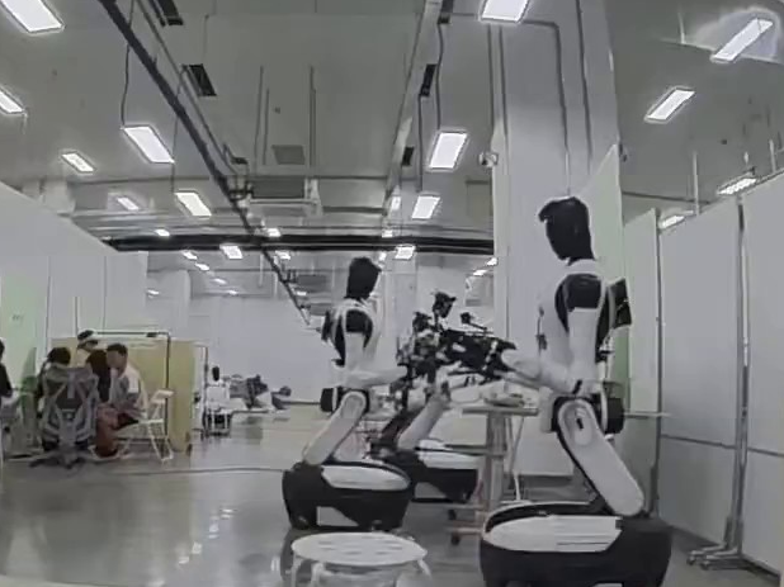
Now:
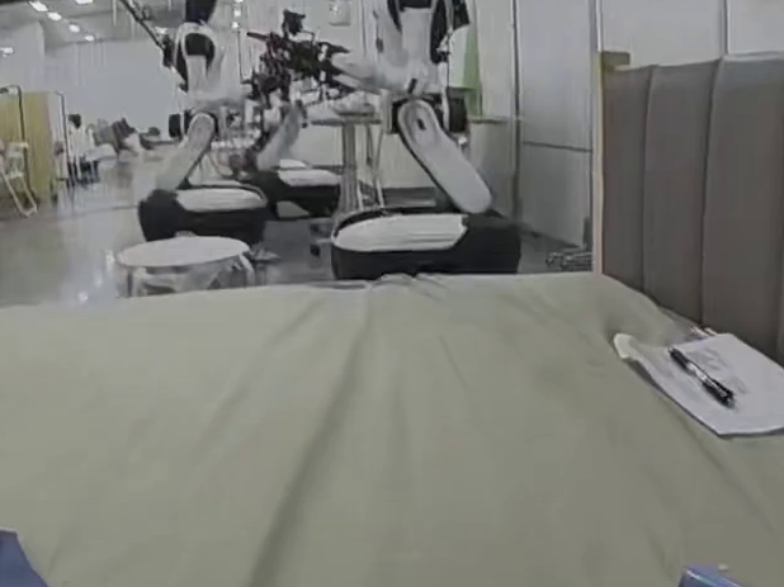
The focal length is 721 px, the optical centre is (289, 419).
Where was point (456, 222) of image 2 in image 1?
[610, 524]
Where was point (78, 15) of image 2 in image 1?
[225, 269]
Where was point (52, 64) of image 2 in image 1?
[196, 313]
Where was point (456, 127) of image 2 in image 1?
[612, 427]
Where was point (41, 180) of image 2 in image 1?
[179, 429]
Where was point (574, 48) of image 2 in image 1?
[720, 345]
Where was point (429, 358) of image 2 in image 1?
out of view
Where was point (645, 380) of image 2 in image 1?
out of view
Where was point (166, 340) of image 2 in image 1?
out of view
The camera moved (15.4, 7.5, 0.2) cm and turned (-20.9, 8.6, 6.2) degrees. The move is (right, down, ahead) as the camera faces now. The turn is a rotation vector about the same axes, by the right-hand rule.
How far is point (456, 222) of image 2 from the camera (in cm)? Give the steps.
Match in image 1: (610, 524)
Lens distortion: too large to triangulate
Estimated depth: about 255.2 cm
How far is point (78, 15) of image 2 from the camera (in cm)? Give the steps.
Match in image 1: (225, 269)
Lens distortion: too large to triangulate
Estimated depth: about 669.6 cm
